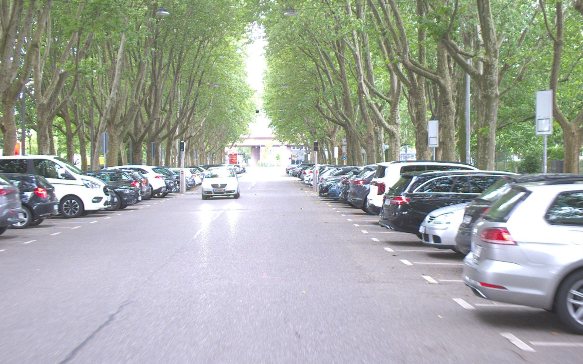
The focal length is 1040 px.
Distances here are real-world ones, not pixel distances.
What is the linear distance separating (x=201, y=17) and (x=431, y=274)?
60879 millimetres

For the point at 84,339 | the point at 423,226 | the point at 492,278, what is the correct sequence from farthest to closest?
the point at 423,226 → the point at 492,278 → the point at 84,339

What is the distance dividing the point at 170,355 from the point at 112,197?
24.1 metres

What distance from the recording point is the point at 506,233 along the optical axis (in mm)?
9730

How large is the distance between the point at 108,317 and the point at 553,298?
431 centimetres

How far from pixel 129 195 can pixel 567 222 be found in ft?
93.2

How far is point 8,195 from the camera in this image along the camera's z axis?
868 inches

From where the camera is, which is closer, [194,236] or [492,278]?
[492,278]

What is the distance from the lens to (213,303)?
37.5 feet

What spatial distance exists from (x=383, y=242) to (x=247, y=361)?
1304cm

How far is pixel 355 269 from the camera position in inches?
603

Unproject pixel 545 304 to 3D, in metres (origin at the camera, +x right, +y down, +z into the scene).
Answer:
(2.32, 1.13, 9.42)

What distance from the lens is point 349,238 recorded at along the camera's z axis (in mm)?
21632

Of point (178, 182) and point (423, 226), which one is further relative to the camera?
point (178, 182)

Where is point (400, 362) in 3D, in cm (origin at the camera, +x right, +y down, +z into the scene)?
(86, 142, 810)

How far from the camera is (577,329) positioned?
30.9ft

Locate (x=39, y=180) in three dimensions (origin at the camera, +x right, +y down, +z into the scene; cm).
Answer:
(-646, 6, 2690)

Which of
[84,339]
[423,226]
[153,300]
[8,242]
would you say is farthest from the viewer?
[8,242]

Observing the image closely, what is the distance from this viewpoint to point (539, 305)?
9.44 meters

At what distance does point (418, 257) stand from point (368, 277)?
3.61m

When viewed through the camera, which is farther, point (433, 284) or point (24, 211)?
point (24, 211)

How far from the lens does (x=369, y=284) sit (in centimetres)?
1343

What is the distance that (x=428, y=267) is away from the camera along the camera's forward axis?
52.2 ft
